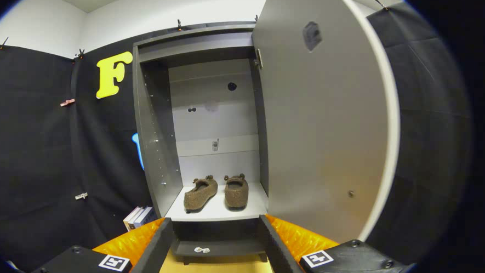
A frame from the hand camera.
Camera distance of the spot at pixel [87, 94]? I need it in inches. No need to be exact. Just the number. 29
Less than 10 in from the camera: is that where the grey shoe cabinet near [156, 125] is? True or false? false
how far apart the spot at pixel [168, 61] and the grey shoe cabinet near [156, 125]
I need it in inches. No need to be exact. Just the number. 10
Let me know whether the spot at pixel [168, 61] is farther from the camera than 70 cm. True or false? false
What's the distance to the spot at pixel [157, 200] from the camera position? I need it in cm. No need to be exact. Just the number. 46
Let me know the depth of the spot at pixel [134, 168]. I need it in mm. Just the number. 837
